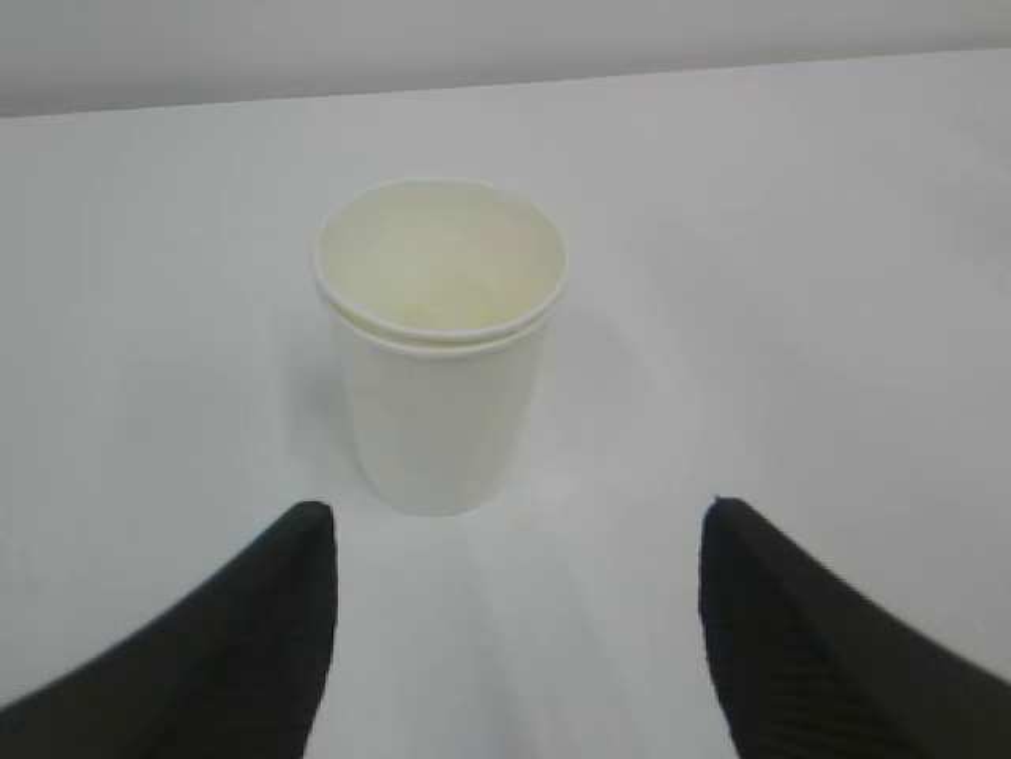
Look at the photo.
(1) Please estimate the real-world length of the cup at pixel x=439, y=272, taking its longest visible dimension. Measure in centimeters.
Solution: 9.9
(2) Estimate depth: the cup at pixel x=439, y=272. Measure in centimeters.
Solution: 23.9
